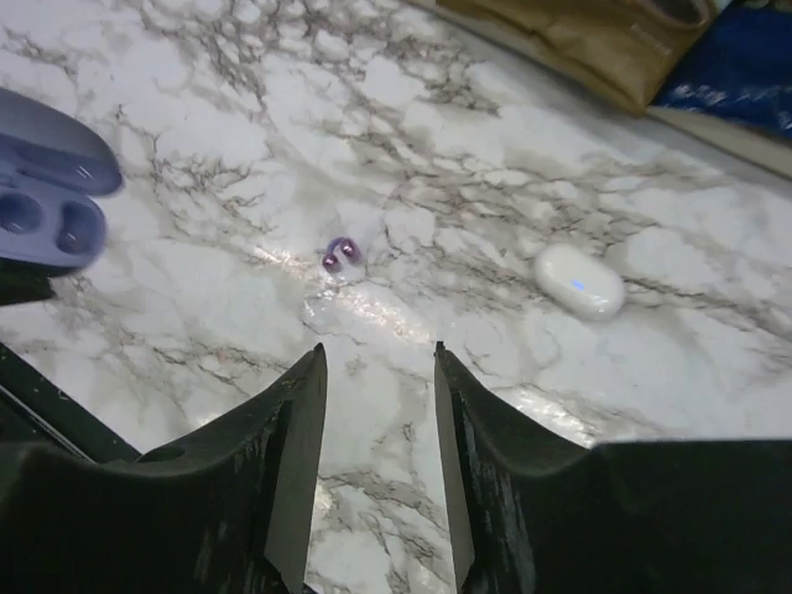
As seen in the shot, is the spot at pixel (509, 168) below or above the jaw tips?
In the shot, the spot at pixel (509, 168) is above the jaw tips.
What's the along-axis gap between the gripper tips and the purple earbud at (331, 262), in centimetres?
About 18.3 centimetres.
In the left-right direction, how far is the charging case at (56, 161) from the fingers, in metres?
Approximately 0.096 metres to the left.
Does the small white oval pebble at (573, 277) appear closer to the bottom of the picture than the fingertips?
No.
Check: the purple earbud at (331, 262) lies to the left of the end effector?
Yes
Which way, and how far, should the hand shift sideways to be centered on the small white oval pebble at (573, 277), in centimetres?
Roughly 12.9 centimetres to the right for the small white oval pebble at (573, 277).
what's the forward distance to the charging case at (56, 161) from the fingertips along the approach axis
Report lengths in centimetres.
4.4 centimetres along the approach axis.
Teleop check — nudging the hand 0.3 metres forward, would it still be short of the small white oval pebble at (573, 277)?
No
